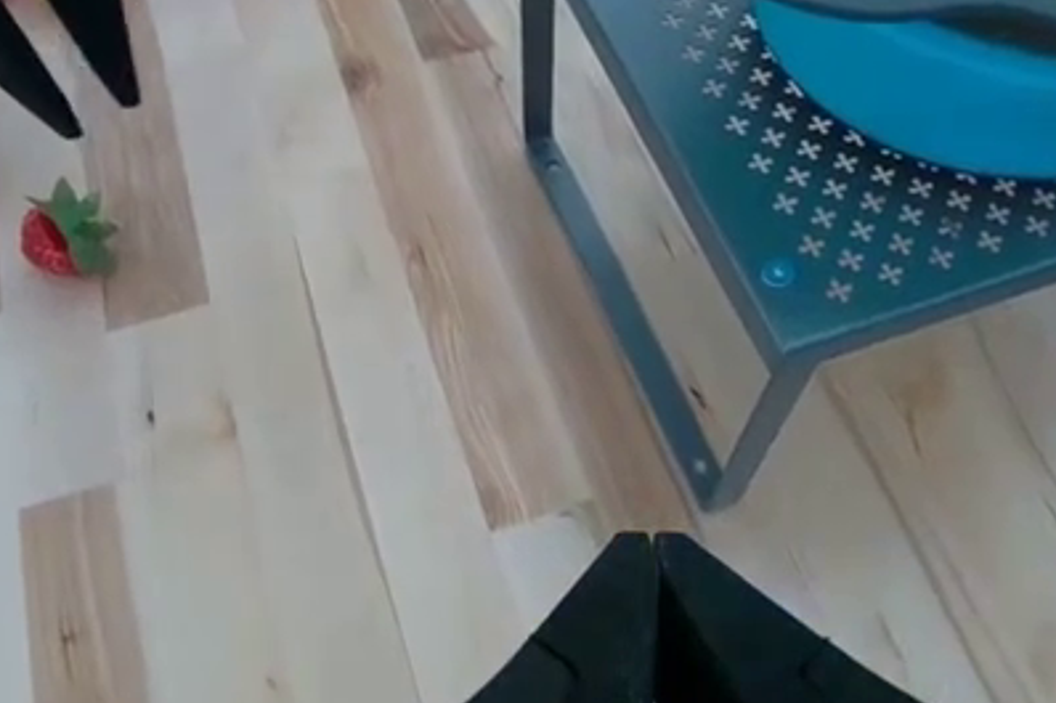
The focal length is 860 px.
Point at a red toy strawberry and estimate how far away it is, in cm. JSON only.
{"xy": [67, 232], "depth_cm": 37.2}
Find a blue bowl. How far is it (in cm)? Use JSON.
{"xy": [998, 110], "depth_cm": 20.7}
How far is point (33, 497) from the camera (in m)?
0.347
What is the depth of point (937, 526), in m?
0.347
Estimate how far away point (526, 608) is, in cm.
33.0
